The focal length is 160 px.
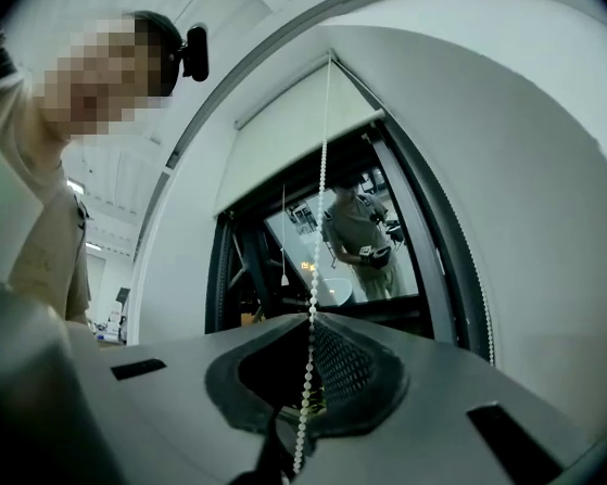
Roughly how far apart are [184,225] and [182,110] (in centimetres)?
109.3

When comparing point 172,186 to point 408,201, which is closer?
point 408,201

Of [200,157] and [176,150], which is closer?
[200,157]

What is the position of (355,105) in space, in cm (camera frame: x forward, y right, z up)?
(40.2, 15.9, 42.7)

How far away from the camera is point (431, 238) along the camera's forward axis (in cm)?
24.0

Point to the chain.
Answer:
(317,228)

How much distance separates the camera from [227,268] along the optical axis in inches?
27.00

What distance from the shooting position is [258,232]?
879 mm

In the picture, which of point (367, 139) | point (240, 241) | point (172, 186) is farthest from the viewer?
point (240, 241)

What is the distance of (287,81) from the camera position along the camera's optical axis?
2.355 feet

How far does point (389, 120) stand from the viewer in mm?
308

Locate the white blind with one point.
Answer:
(293, 142)

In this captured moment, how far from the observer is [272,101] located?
0.82 metres

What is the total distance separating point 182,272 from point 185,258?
5.5 centimetres

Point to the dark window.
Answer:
(338, 251)

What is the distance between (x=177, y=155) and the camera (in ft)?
4.58

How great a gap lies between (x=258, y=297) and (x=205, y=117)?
4.543 ft

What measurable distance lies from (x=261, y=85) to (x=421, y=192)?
1.11 meters

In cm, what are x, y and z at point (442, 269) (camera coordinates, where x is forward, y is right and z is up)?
(21.7, 22.5, -4.7)

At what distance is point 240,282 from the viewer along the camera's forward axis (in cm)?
72.9
